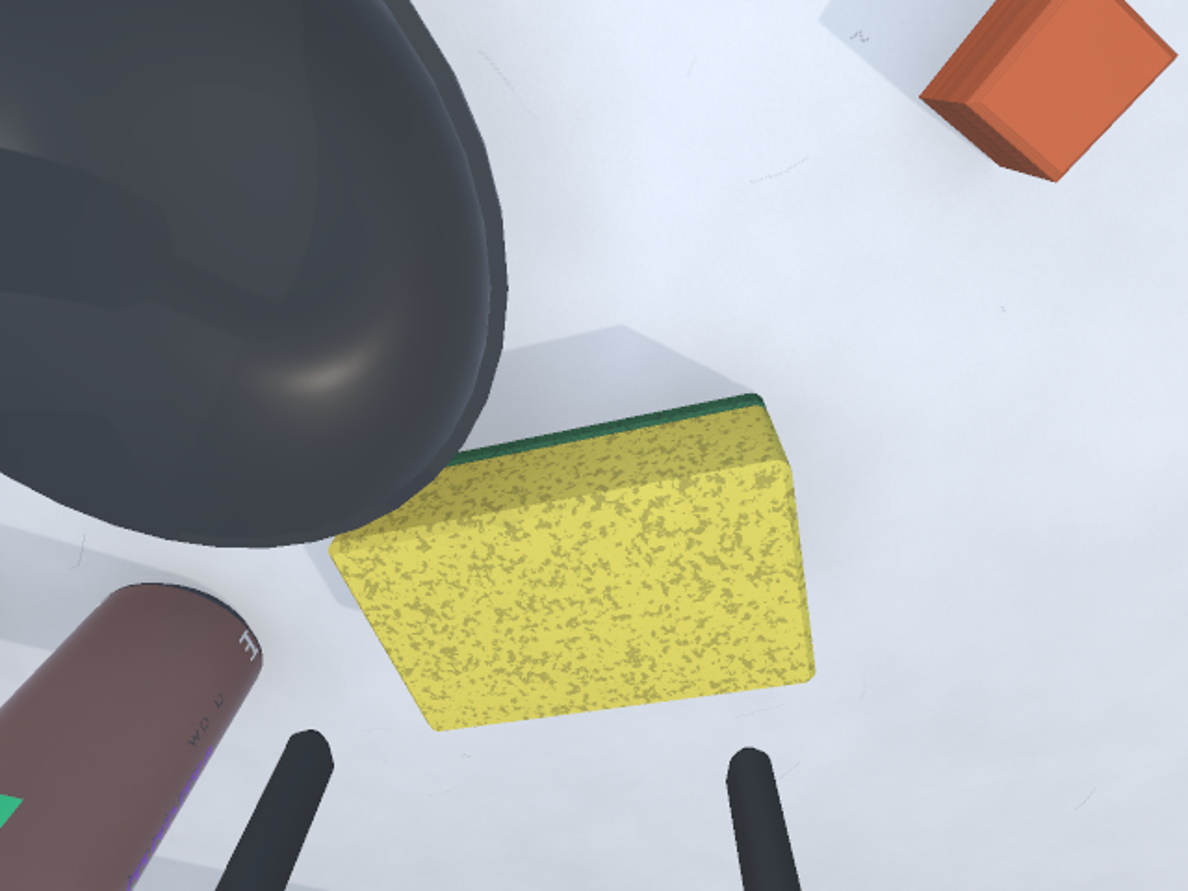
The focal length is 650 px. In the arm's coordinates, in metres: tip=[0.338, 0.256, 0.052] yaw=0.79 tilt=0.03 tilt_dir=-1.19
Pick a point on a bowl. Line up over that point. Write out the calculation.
Bowl: at (240, 264)
Spot straight below the gripper: (553, 582)
Gap right in the picture ≈ -0.074 m
Gap up in the picture ≈ 0.063 m
Picture right, in the arm's axes = (cos(yaw), sin(yaw)) = (cos(0.79), sin(0.79)) = (0.704, 0.710)
Picture up, in the arm's axes = (-sin(yaw), cos(yaw)) = (-0.710, 0.704)
Move = gap right * picture right + gap up * picture up = -0.074 * (0.704, 0.710) + 0.063 * (-0.710, 0.704) = (-0.097, -0.008) m
New position = tip + move = (0.338, 0.256) + (-0.097, -0.008) = (0.241, 0.248) m
Length of the move = sqrt((-0.097)^2 + (-0.008)^2) = 0.097 m
Lined up to begin with (within 0.02 m)? 0.097 >= 0.02, so no
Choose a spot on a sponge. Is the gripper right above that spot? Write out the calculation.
Sponge: at (593, 570)
Spot straight below the gripper: (553, 582)
Gap right in the picture ≈ 0.009 m
Gap up in the picture ≈ 0.003 m
Picture right, in the arm's axes = (cos(yaw), sin(yaw)) = (cos(0.79), sin(0.79)) = (0.704, 0.710)
Picture up, in the arm's axes = (-sin(yaw), cos(yaw)) = (-0.710, 0.704)
Move = gap right * picture right + gap up * picture up = 0.009 * (0.704, 0.710) + 0.003 * (-0.710, 0.704) = (0.004, 0.009) m
New position = tip + move = (0.338, 0.256) + (0.004, 0.009) = (0.342, 0.265) m
Length of the move = sqrt(0.004^2 + 0.009^2) = 0.010 m
Lined up (within 0.02 m)? 0.010 < 0.02, so yes
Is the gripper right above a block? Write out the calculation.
Block: at (1047, 80)
Spot straight below the gripper: (553, 582)
Gap right in the picture ≈ 0.082 m
Gap up in the picture ≈ 0.105 m
Picture right, in the arm's axes = (cos(yaw), sin(yaw)) = (cos(0.79), sin(0.79)) = (0.704, 0.710)
Picture up, in the arm's axes = (-sin(yaw), cos(yaw)) = (-0.710, 0.704)
Move = gap right * picture right + gap up * picture up = 0.082 * (0.704, 0.710) + 0.105 * (-0.710, 0.704) = (-0.017, 0.132) m
New position = tip + move = (0.338, 0.256) + (-0.017, 0.132) = (0.321, 0.388) m
Length of the move = sqrt((-0.017)^2 + 0.132^2) = 0.133 m
Lined up (within 0.02 m)? 0.133 >= 0.02, so no
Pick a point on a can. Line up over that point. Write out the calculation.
Can: at (117, 736)
Spot straight below the gripper: (553, 582)
Gap right in the picture ≈ -0.108 m
Gap up in the picture ≈ -0.043 m
Picture right, in the arm's axes = (cos(yaw), sin(yaw)) = (cos(0.79), sin(0.79)) = (0.704, 0.710)
Picture up, in the arm's axes = (-sin(yaw), cos(yaw)) = (-0.710, 0.704)
Move = gap right * picture right + gap up * picture up = -0.108 * (0.704, 0.710) + (-0.043) * (-0.710, 0.704) = (-0.046, -0.107) m
New position = tip + move = (0.338, 0.256) + (-0.046, -0.107) = (0.292, 0.149) m
Length of the move = sqrt((-0.046)^2 + (-0.107)^2) = 0.116 m
Lined up to begin with (within 0.02 m)? 0.116 >= 0.02, so no
